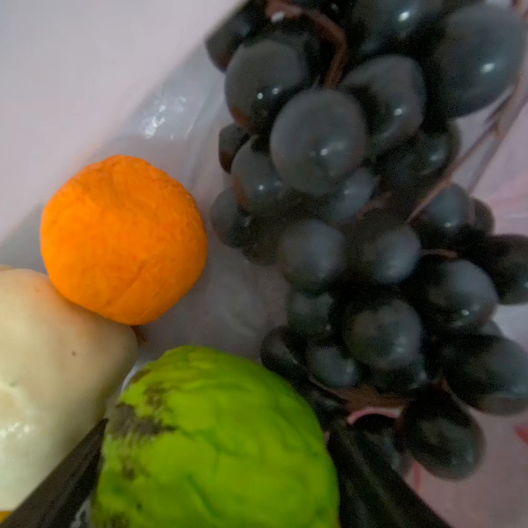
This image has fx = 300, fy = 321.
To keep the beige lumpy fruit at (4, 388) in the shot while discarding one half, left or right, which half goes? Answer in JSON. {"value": "right"}
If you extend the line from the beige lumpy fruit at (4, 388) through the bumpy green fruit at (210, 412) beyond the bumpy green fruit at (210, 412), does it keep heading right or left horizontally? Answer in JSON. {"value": "right"}
